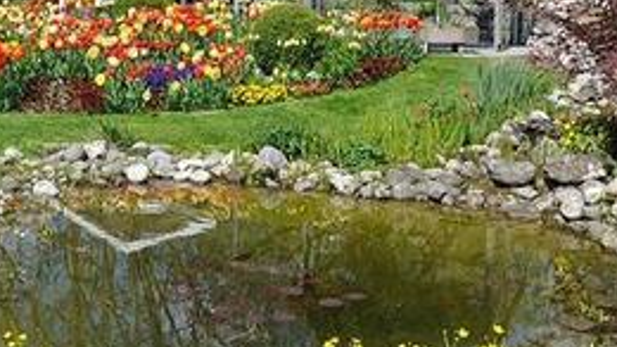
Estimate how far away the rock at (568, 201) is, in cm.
703.3
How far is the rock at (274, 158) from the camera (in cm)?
807.8
